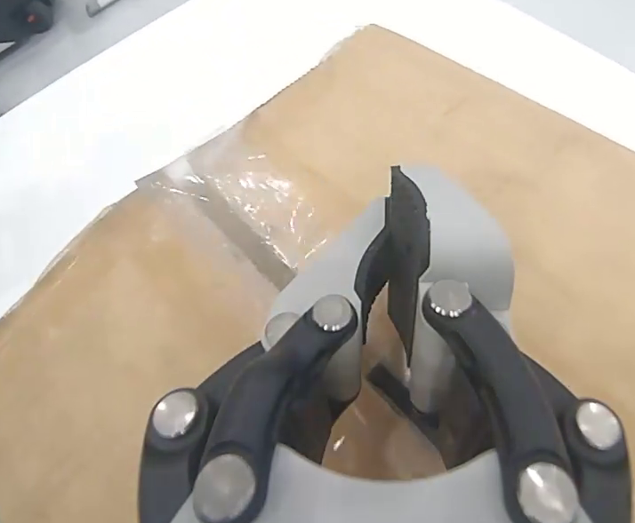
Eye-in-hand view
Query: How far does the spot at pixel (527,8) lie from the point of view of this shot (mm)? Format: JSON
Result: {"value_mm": 1150}
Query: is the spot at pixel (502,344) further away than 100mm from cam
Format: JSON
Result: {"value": false}
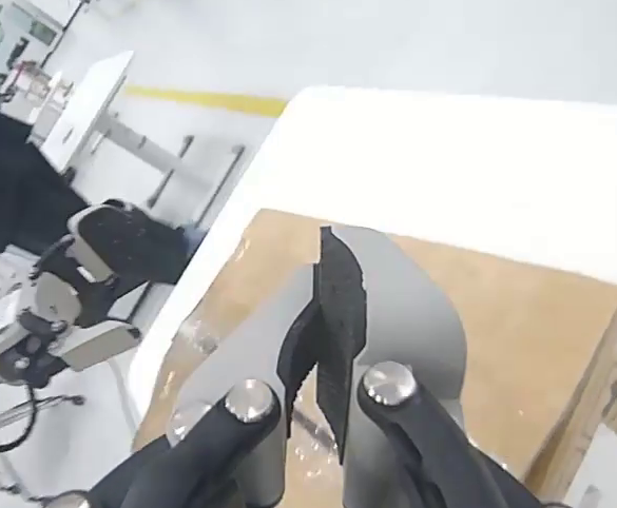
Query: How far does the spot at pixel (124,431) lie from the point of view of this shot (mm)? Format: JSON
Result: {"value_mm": 2050}
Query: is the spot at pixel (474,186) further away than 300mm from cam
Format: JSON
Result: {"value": true}
